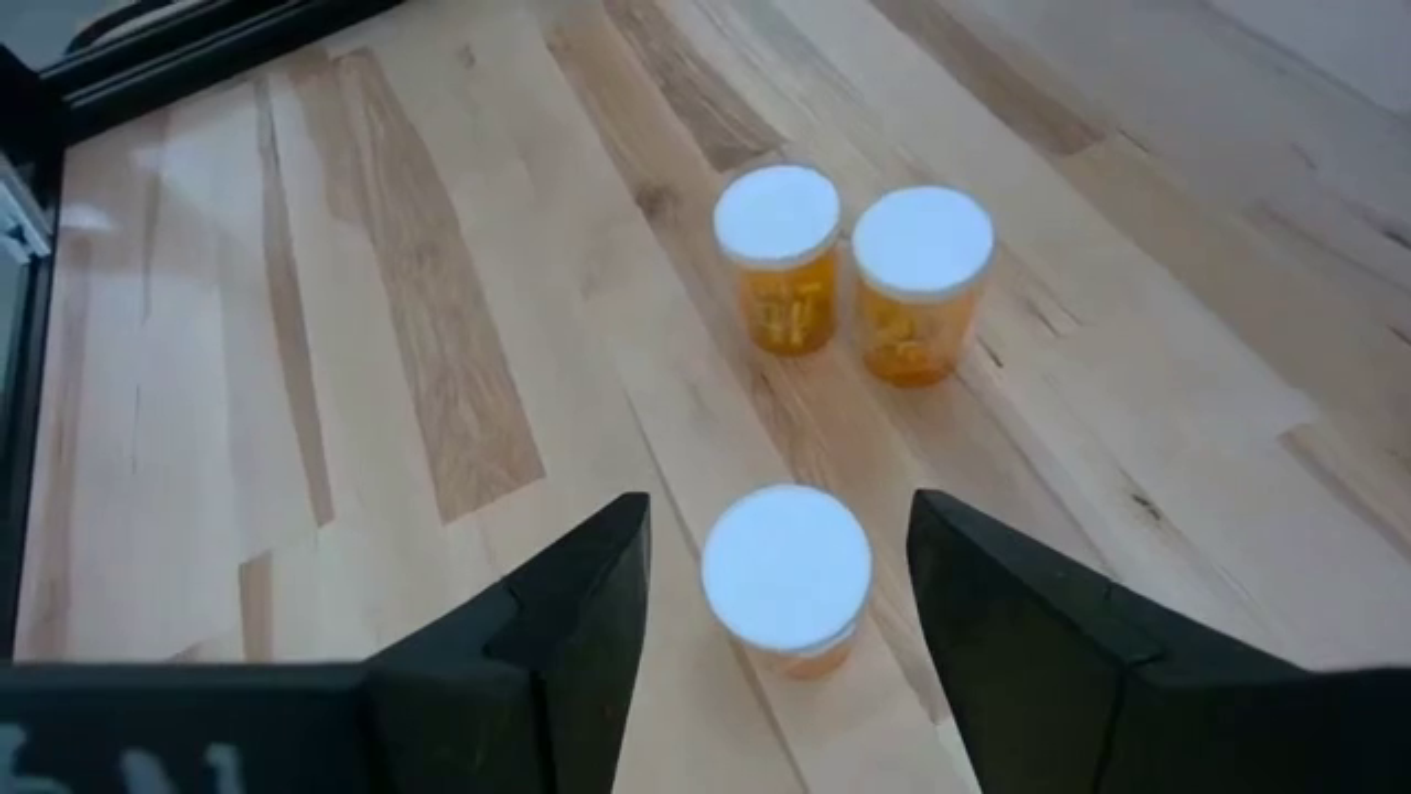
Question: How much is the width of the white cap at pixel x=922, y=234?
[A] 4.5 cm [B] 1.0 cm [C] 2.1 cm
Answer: [A]

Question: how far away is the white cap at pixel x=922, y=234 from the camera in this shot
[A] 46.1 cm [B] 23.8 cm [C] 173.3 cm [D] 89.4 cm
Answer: [B]

